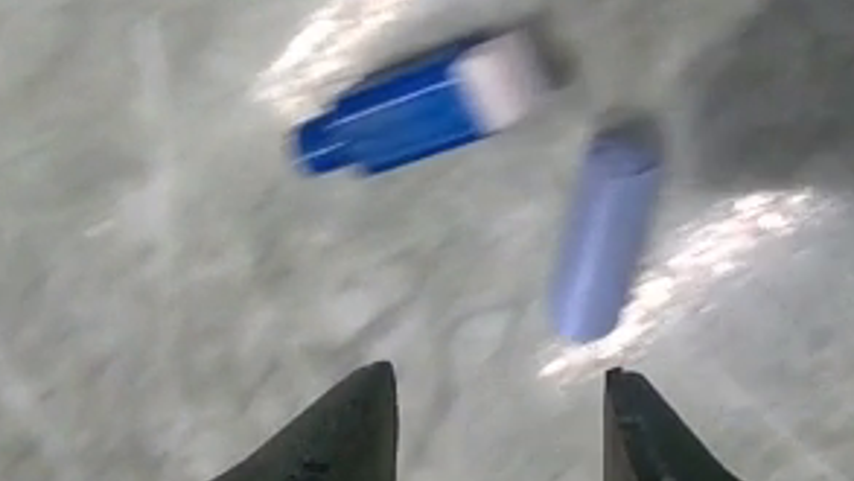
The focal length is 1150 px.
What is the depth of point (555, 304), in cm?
18.1
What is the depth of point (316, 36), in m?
0.178
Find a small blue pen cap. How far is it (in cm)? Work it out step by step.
Position in the image: (619, 179)
Endpoints: (577, 338), (638, 119)
Span in the image = √((638 − 577)² + (338 − 119)²) = 227 px
True span ≈ 3.5 cm
Depth = focal length × true span / span in the image = 1150 × 3.5 / 227 = 17.7 cm
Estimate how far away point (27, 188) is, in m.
0.214
